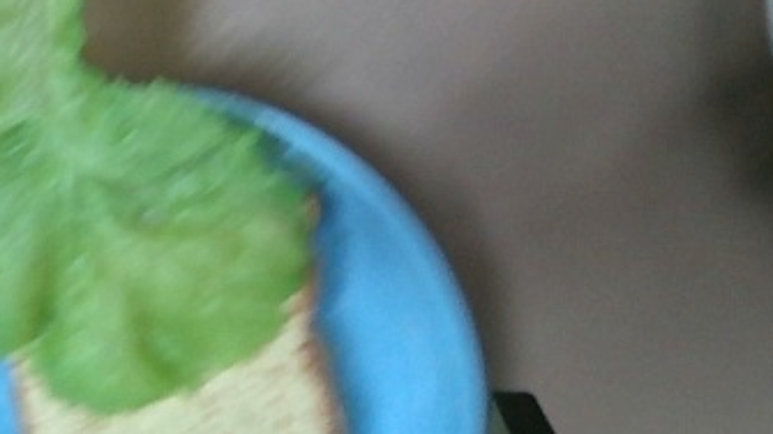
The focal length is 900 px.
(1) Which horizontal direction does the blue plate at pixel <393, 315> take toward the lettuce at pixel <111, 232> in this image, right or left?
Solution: left
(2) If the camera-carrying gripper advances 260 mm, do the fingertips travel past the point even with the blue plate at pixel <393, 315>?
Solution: yes
